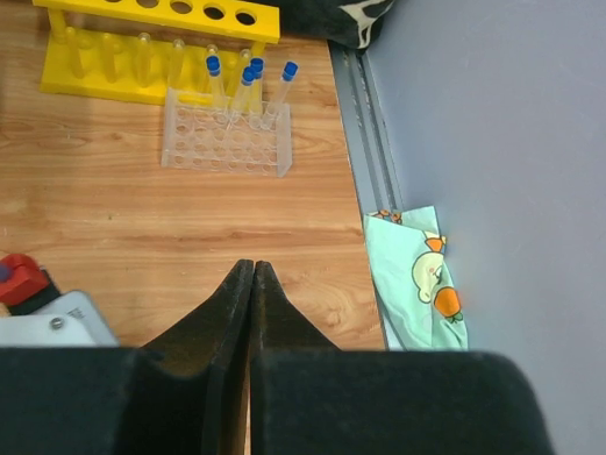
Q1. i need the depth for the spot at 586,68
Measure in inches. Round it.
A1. 14 inches.

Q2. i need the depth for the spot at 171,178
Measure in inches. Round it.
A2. 18 inches.

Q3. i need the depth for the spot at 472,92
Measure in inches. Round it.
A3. 19 inches.

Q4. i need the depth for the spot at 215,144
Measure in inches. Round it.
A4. 19 inches.

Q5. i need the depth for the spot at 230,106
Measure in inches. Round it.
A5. 19 inches.

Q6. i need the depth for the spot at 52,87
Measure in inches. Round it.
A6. 17 inches.

